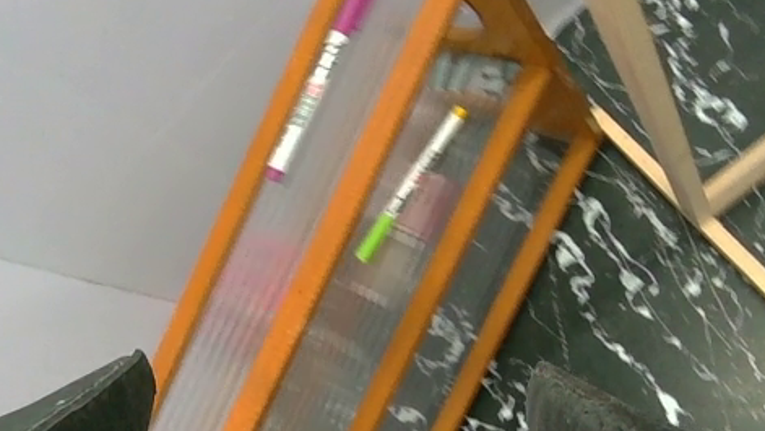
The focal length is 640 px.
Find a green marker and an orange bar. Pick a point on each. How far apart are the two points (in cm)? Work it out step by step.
Green marker: at (377, 235), depth ≈ 50.9 cm
Orange bar: at (528, 90), depth ≈ 46.5 cm
Gap in the image plane ≈ 14.9 cm
Depth gap = 50.9 - 46.5 = 4.4 cm
Distance = √(gap in the image plane² + depth gap²) = √(14.9² + 4.4²) = 15.5 cm
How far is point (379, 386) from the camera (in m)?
0.48
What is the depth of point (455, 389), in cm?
59.4
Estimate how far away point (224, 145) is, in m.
0.63
